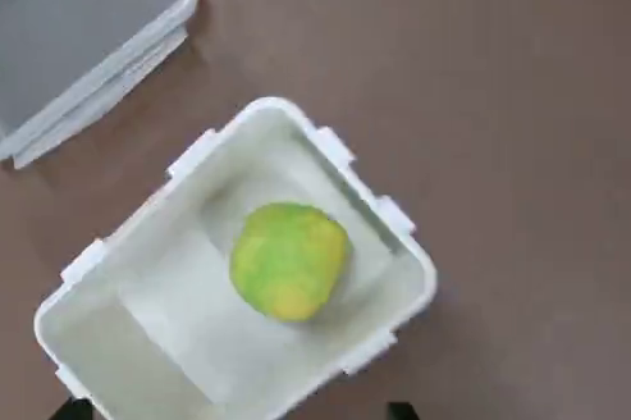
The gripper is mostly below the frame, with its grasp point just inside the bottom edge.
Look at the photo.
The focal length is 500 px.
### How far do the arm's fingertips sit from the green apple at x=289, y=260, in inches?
7.2

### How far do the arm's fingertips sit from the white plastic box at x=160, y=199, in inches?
6.6

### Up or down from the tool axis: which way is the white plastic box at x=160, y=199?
up

